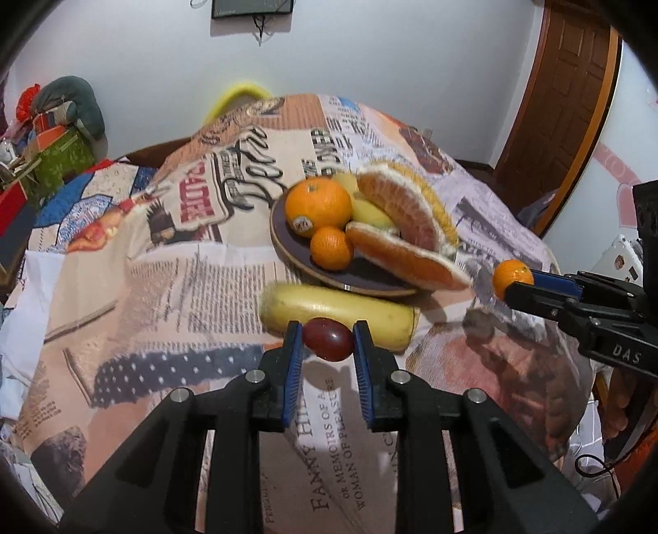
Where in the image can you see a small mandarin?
(331, 248)

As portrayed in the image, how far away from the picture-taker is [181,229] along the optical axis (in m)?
0.221

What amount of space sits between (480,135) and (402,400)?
7.781 feet

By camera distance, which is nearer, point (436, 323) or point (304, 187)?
point (436, 323)

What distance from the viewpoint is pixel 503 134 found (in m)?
1.658

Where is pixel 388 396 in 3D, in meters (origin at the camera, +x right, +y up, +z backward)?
(0.019, -0.042, -0.071)

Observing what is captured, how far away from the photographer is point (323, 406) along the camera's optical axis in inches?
5.53

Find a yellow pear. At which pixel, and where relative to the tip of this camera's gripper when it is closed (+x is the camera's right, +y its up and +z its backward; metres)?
(370, 212), offset (0.039, 0.086, -0.107)

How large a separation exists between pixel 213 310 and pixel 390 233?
16.2cm

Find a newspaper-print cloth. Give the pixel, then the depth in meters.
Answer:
(185, 288), 0.179 meters

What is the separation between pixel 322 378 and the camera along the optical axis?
6.12 inches

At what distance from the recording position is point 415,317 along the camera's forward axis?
0.165m

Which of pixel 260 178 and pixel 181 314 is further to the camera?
pixel 260 178

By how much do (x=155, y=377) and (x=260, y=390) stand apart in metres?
0.116

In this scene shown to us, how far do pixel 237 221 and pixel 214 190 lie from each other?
8.9cm

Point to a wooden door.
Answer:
(568, 103)

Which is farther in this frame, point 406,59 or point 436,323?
point 406,59

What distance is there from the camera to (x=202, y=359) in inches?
5.80

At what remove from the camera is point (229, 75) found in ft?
3.213

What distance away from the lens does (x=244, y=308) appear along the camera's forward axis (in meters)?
0.184

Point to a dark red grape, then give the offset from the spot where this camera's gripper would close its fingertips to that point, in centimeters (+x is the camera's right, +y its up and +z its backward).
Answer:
(328, 339), offset (-0.1, 0.1, 1.8)

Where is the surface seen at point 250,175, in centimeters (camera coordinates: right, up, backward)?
(-11.6, 13.1, -34.0)

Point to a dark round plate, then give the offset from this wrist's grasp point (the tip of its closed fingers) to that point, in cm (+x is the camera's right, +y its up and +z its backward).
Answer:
(288, 247), offset (-3.5, 5.0, -8.5)
